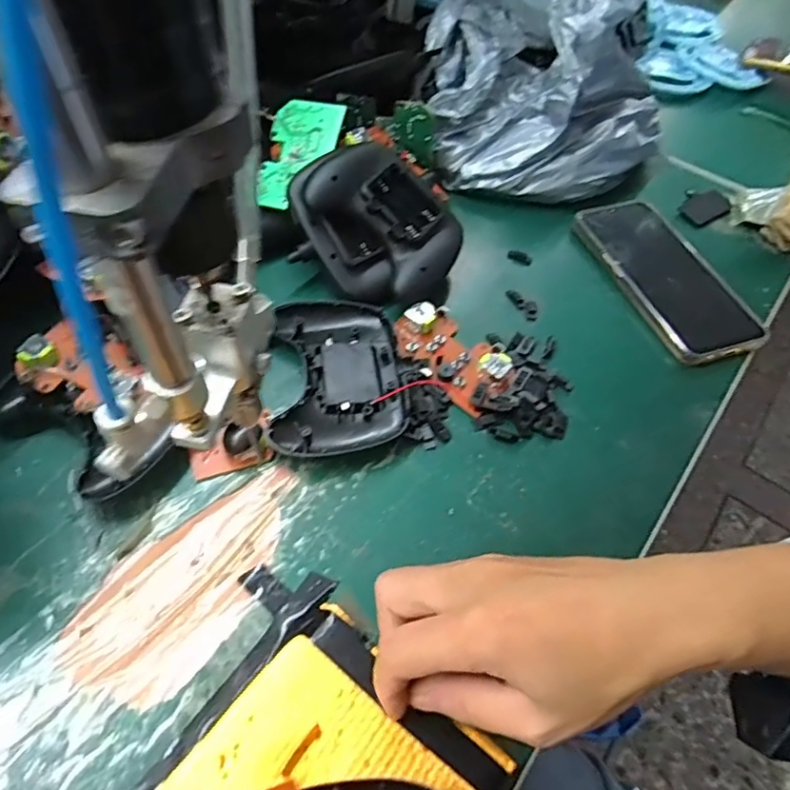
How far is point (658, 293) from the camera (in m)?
0.447
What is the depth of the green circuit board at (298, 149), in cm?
46.3
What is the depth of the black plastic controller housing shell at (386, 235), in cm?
43.3
